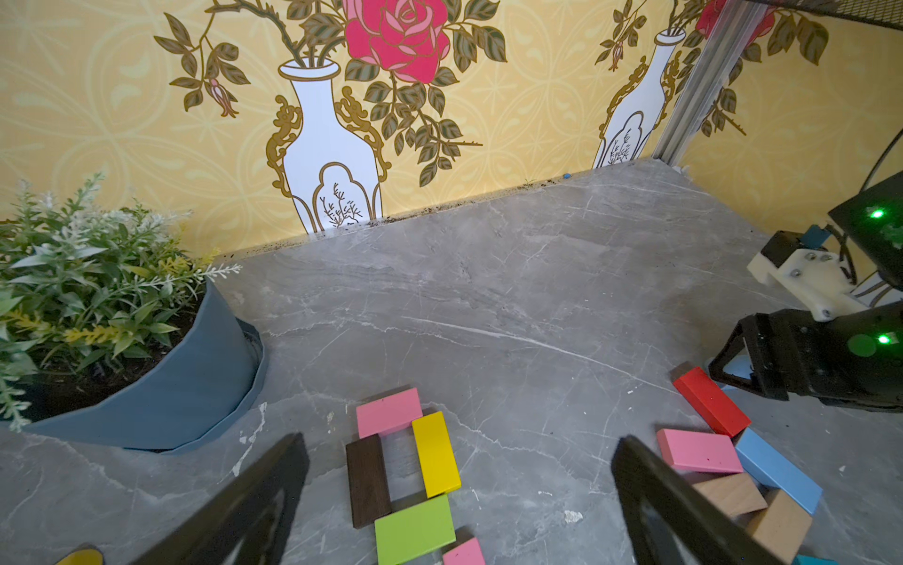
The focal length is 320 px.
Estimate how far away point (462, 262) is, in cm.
44.5
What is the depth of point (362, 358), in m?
0.350
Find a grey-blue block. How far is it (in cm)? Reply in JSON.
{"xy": [769, 467], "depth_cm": 27.4}
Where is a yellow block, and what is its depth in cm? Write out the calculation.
Location: (431, 432)
Edge pixels: (419, 458), (452, 450)
Size in the image = sqrt((452 - 419)^2 + (458 - 450)^2) = 34 px
Real size ≈ 2.9 cm
Depth = focal length * real size / size in the image = 320 * 2.9 / 34 = 27.3 cm
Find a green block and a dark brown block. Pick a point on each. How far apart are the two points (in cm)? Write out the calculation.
Green block: at (415, 530), depth ≈ 24.6 cm
Dark brown block: at (368, 483), depth ≈ 26.4 cm
Gap in the image plane ≈ 4.7 cm
Depth gap = 26.4 - 24.6 = 1.8 cm
Distance = sqrt(gap in the image plane^2 + depth gap^2) = sqrt(4.7^2 + 1.8^2) = 5.0 cm
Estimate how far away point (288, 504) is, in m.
0.087
